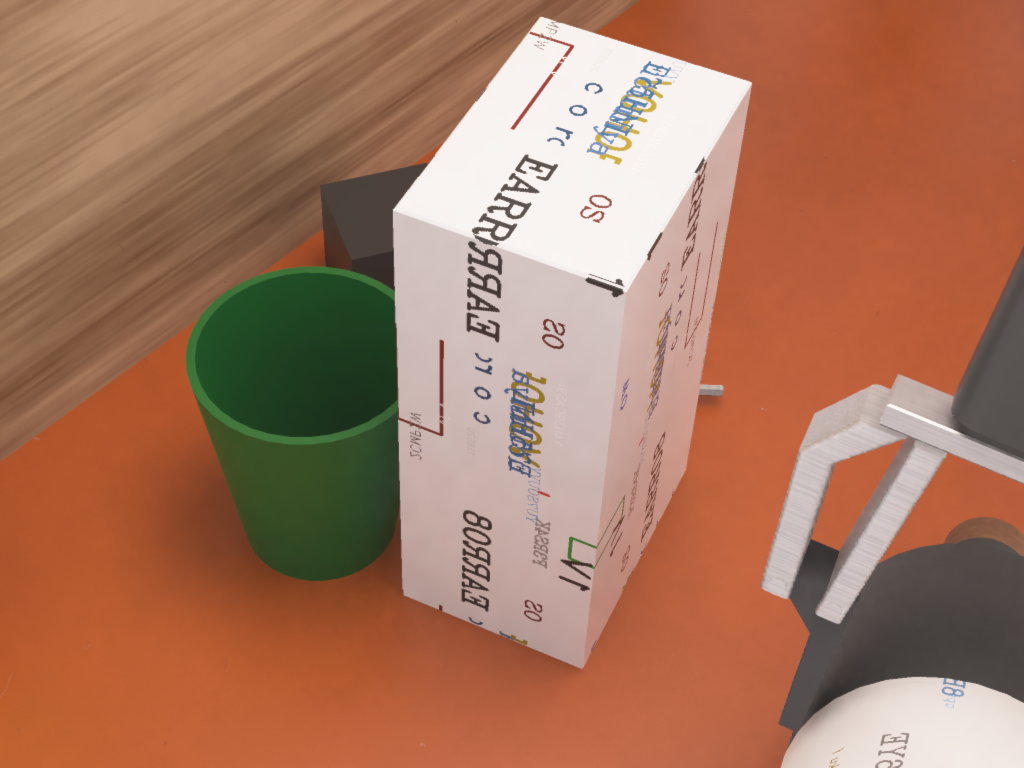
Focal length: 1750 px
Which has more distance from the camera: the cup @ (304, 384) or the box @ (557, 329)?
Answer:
cup
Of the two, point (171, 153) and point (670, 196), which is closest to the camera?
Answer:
point (670, 196)
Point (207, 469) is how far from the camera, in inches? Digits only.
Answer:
25.3
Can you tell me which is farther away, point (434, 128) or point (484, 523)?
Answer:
point (434, 128)
